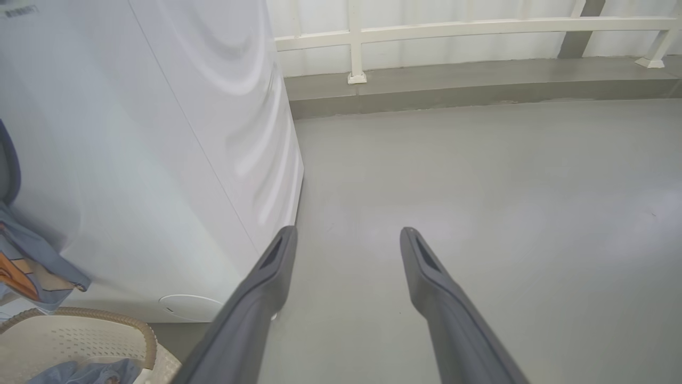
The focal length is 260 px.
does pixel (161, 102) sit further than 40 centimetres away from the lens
Nope.
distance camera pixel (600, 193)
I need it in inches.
Looks like 22.8 inches.
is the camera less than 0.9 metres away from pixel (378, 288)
Yep.
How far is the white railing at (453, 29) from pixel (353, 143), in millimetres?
It comes to 550 millimetres.
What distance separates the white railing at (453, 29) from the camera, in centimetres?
The depth is 90.9 centimetres.
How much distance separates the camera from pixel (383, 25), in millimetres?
It's about 933 millimetres away.
